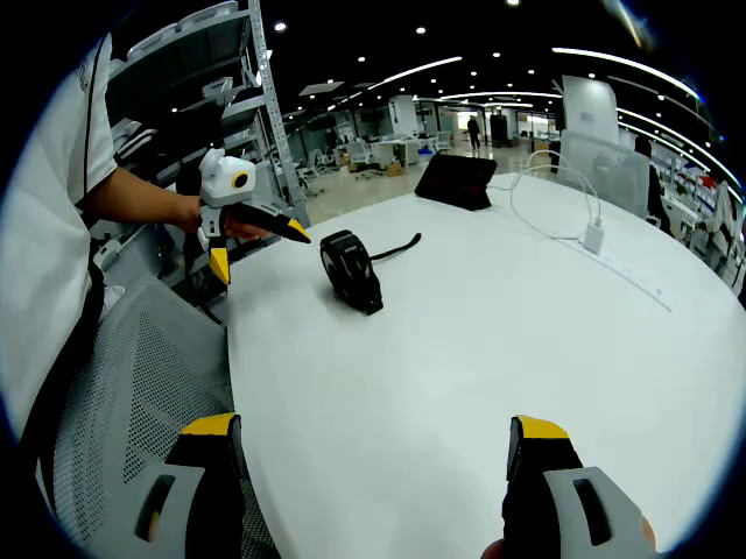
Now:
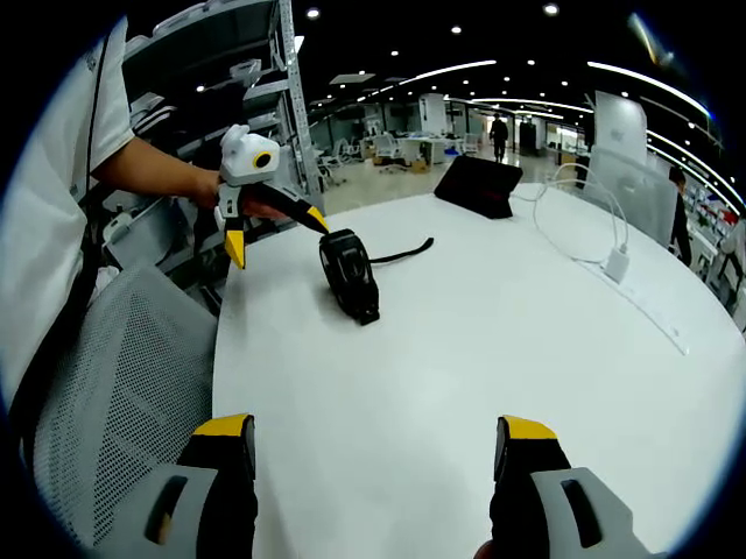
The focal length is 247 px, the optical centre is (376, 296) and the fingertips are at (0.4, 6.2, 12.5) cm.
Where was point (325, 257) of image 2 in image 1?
[328, 257]
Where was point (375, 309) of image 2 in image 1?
[379, 299]
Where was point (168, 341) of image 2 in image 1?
[179, 353]
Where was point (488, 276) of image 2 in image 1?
[476, 261]
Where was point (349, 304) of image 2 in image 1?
[353, 297]
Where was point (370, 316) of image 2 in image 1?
[374, 305]
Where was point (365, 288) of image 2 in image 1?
[367, 282]
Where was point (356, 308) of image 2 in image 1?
[360, 300]
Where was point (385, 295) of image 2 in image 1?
[384, 287]
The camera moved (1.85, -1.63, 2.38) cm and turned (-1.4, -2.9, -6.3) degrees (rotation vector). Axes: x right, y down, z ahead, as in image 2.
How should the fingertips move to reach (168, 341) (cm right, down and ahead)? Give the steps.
Match in image 1: (179, 353)
Lens distortion: too large to triangulate
Estimated depth ~ 21.2 cm
Right of the camera ~ -24.6 cm
Down from the camera ~ 5.3 cm
Offset = (right, down, depth) - fingertips = (-24.6, 5.3, 21.2) - (0.4, 6.2, 12.5) = (-25.0, -0.9, 8.7) cm
Between the fingers? no
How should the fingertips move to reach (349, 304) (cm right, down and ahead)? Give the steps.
Match in image 1: (353, 297)
Lens distortion: small
With the camera's turn undone = (353, 297) rotated by (1.4, 2.9, 6.3) degrees = (366, 289)
Disparity in x = 366 - 349 = 17 px
Pixels from centre = 366 - 376 = -10 px
Depth = (focal length * move right - pixels from centre * move ahead) / disparity = (247 * 1.85 - (-10) * 2.38) / 17 = (456.95 - (-23.8)) / 17 = 480.75 / 17 = 28.3 cm
Right of the camera = (x - centre x) * depth / focal length = (349 - 376) * 28.3 / 247 = -3.1 cm
Down from the camera = (y - centre y) * depth / focal length = (304 - 296) * 28.3 / 247 = 0.9 cm
Offset = (right, down, depth) - fingertips = (-3.1, 0.9, 28.3) - (0.4, 6.2, 12.5) = (-3.5, -5.3, 15.8) cm
Between the fingers? no
